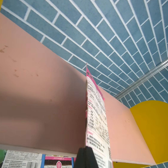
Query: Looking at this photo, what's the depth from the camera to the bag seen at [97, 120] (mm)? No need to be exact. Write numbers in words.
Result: one hundred thirty-seven millimetres
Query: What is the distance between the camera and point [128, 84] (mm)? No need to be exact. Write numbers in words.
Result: seven hundred eighty-two millimetres
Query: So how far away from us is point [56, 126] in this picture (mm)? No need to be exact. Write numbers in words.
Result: one hundred twenty-nine millimetres
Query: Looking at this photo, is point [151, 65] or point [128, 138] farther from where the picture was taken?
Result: point [151, 65]
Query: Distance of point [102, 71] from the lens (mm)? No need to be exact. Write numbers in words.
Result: five hundred seventy-seven millimetres
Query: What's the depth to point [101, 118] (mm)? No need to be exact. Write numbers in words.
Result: one hundred fifty-three millimetres
